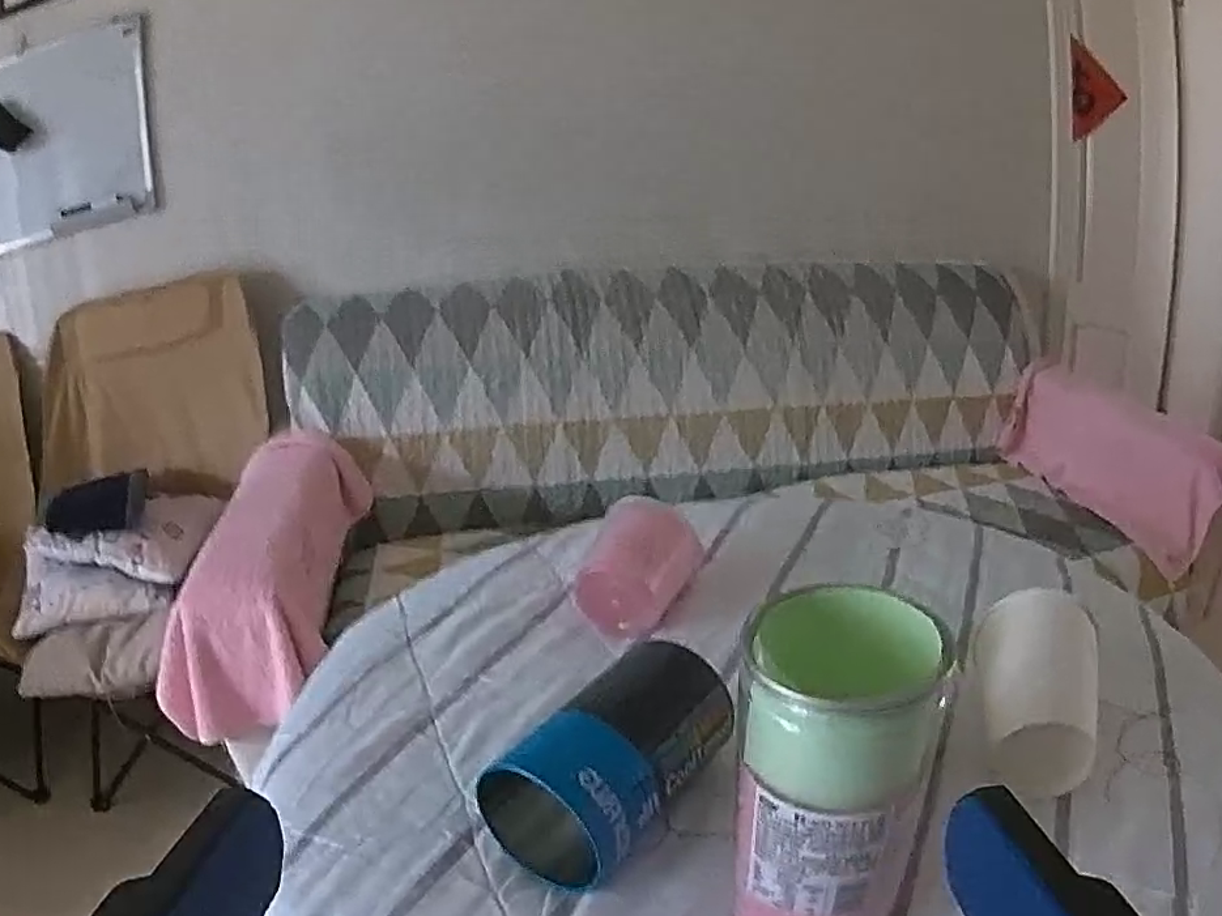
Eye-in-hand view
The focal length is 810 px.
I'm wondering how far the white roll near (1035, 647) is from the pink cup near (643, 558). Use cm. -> Going straight from the pink cup near (643, 558) to the white roll near (1035, 647) covers 23.1 cm.
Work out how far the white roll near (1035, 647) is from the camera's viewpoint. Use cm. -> The white roll near (1035, 647) is at a depth of 34.3 cm.
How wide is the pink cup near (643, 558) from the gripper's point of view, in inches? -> The pink cup near (643, 558) is approximately 2.4 in in width.
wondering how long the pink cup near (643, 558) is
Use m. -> A ruler laid along the pink cup near (643, 558) would read about 0.088 m.
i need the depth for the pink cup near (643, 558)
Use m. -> The depth of the pink cup near (643, 558) is 0.480 m.
